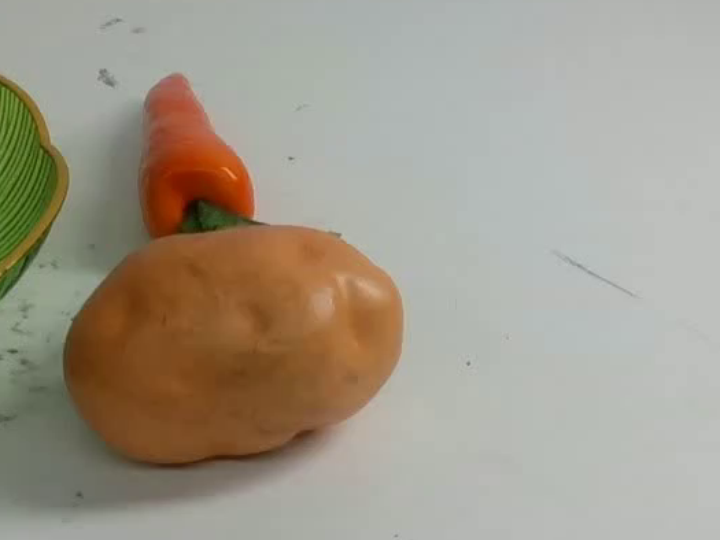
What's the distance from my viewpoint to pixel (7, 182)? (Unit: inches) around 17.3 inches
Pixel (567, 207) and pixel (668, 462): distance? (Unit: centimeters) around 15.4 centimeters
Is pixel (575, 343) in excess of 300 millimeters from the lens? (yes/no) yes
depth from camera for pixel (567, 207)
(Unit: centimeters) around 49.3 centimeters
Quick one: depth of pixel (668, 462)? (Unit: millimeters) around 363 millimeters
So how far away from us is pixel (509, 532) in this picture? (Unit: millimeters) around 336 millimeters
